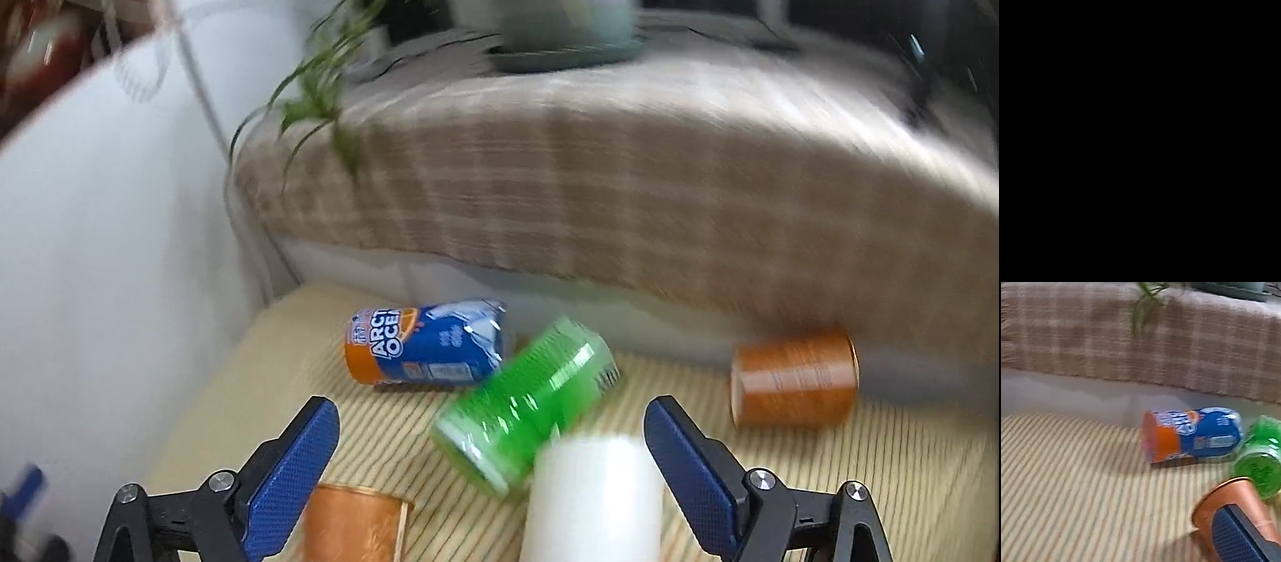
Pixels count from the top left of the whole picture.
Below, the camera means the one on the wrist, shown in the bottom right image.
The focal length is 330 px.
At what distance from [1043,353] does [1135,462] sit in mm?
208

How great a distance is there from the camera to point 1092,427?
1.546 ft

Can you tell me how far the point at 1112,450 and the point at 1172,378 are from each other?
135 mm

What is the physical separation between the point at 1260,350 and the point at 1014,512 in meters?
0.376

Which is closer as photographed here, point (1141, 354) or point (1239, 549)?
point (1239, 549)

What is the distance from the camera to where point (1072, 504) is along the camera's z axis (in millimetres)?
330

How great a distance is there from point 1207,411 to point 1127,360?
0.434 ft

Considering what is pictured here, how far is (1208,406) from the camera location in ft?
1.575

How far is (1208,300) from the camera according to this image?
0.413 meters

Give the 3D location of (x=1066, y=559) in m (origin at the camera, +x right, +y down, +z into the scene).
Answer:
(-0.062, 0.123, 0.267)

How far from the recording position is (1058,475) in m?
0.367

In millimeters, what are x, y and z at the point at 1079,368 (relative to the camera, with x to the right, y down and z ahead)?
(-87, -77, 463)

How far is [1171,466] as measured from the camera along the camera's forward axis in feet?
1.354

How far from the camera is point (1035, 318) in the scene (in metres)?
0.429

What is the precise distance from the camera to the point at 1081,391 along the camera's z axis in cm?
48.5

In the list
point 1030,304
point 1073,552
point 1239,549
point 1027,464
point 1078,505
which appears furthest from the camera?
point 1030,304
